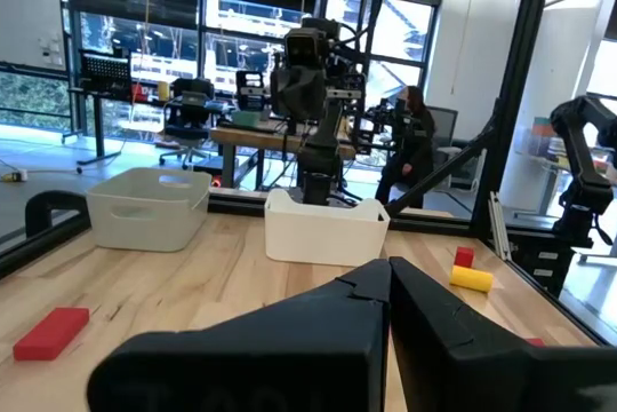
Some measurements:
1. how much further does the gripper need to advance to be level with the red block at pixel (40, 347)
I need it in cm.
Looks like 16.6 centimeters.
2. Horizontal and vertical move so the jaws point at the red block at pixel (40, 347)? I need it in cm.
Jog 28.7 centimeters left and 17.0 centimeters down.
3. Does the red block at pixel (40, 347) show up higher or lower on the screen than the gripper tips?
The red block at pixel (40, 347) is lower in the photo.
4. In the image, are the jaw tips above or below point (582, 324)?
The jaw tips appear above point (582, 324) in the image.
